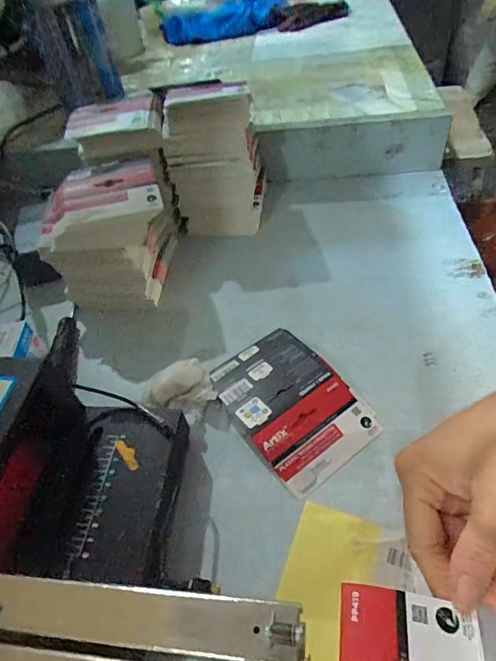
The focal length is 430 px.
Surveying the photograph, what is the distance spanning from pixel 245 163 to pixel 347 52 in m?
0.469

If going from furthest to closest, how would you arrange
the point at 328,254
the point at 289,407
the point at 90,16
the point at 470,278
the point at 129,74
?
1. the point at 129,74
2. the point at 90,16
3. the point at 328,254
4. the point at 470,278
5. the point at 289,407

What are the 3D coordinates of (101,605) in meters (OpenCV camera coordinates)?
(-0.076, 0.143, 0.222)

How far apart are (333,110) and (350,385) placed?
46.6 centimetres

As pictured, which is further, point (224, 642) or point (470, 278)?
point (470, 278)

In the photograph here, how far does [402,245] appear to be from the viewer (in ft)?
1.817

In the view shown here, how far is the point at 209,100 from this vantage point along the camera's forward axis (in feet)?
1.618

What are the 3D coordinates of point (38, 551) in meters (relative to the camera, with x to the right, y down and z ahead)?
(-0.138, 0.146, 0.283)

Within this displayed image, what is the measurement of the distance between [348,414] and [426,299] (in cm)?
18.5

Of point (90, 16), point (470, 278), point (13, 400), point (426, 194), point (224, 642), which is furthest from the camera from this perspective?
point (90, 16)

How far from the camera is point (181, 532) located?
328 millimetres

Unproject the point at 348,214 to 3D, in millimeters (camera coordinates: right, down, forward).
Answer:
(141, -164, 601)

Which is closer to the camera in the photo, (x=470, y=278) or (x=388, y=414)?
(x=388, y=414)

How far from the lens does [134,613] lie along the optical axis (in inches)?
8.50

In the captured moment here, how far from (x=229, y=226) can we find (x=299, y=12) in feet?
1.957

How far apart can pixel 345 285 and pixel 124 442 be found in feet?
1.014

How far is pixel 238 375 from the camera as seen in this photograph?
428 mm

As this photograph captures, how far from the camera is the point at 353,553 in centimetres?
32.1

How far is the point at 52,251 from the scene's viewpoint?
1.527ft

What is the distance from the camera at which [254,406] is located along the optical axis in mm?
395

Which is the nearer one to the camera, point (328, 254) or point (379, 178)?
point (328, 254)

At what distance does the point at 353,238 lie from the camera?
1.871 feet

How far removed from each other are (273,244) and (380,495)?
338 mm
